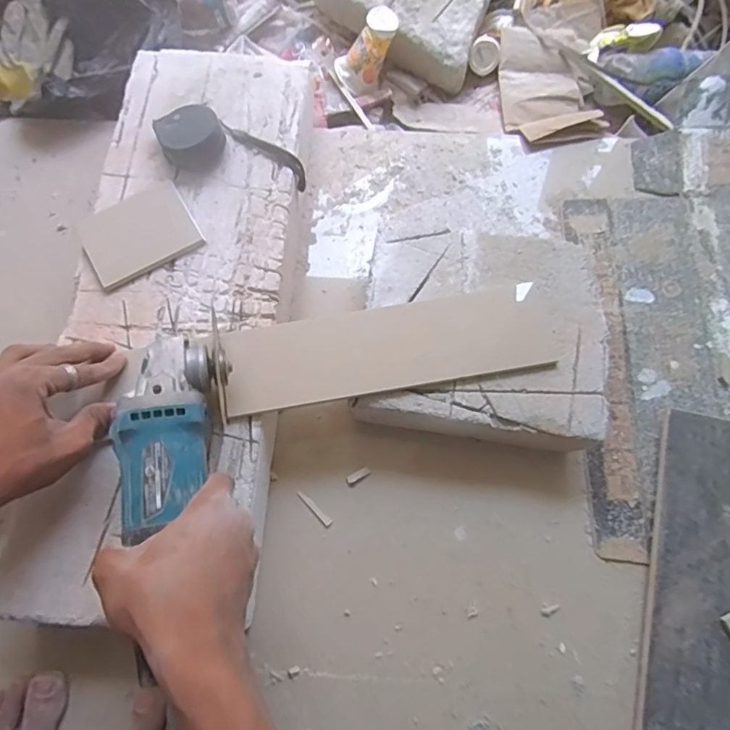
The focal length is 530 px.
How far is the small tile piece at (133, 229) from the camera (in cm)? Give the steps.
Endpoints: (87, 258), (187, 208)
Actual size ≈ 11.1 cm
Apparent size = √((187 − 87)² + (258 − 208)²) = 112 px
Distance from the camera = focal length × actual size / apparent size = 530 × 11.1 / 112 = 52.5 cm
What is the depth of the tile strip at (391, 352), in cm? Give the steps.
Endpoints: (227, 375), (555, 320)
Actual size ≈ 30.7 cm
Apparent size = √((555 − 227)² + (375 − 320)²) = 333 px
Distance from the camera = focal length × actual size / apparent size = 530 × 30.7 / 333 = 48.9 cm
